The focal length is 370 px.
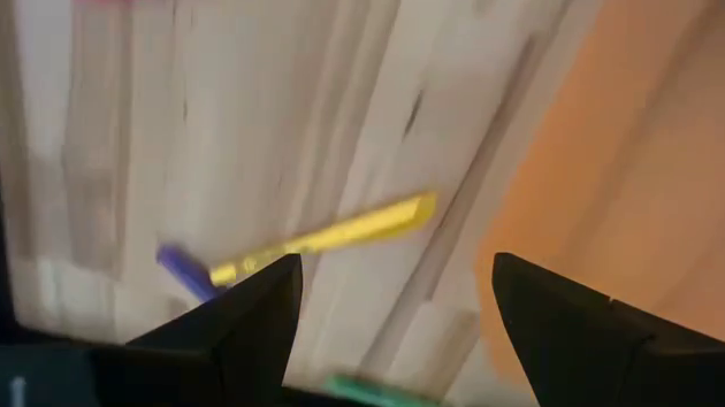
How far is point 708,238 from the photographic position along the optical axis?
0.20 m

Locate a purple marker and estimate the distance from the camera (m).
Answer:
(181, 265), 0.216 m

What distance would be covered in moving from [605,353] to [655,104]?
6.50 inches

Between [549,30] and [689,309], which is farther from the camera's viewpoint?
[689,309]

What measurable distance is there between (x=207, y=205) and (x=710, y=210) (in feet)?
0.89

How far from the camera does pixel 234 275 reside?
218mm

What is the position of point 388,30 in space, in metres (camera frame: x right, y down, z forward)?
(0.012, -0.077, 0.166)

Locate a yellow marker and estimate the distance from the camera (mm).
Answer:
(330,237), 205 mm

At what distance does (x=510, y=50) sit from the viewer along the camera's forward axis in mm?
168

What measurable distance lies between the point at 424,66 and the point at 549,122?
68 millimetres

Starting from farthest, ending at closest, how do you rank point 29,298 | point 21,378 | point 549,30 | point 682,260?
point 29,298
point 682,260
point 549,30
point 21,378

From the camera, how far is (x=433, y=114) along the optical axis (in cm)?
18.0

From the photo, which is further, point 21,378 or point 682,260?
point 682,260

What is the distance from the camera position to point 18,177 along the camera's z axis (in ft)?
0.65

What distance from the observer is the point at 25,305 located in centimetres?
23.5

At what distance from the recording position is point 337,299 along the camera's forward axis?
0.746ft

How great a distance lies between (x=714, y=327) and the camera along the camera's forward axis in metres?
0.23

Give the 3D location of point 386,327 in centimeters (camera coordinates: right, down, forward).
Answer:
(1.5, 7.9, 23.6)

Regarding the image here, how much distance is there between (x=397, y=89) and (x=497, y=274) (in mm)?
106
